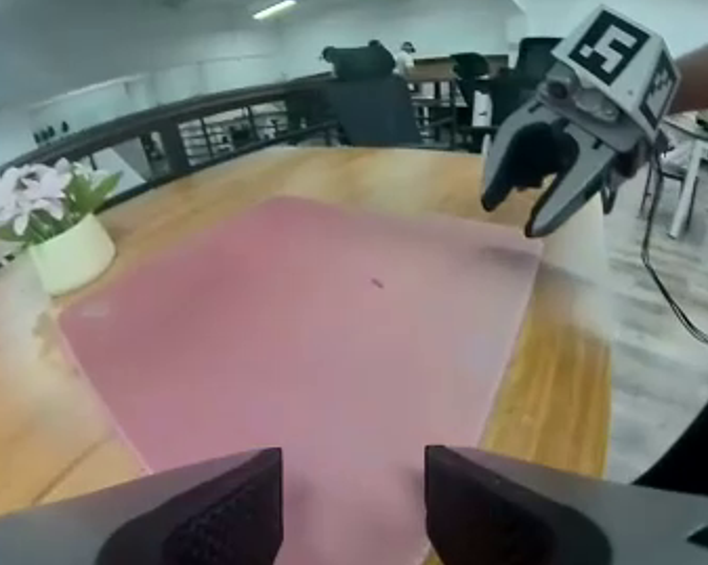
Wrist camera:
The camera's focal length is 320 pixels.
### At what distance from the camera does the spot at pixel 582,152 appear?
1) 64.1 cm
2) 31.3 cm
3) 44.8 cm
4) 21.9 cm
4

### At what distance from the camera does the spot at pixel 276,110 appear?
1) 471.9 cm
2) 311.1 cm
1

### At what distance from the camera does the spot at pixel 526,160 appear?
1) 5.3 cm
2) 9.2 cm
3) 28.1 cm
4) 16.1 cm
3

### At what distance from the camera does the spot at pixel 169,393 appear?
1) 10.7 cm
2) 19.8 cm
2

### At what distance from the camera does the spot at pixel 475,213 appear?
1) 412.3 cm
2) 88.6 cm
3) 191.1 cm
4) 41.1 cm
4

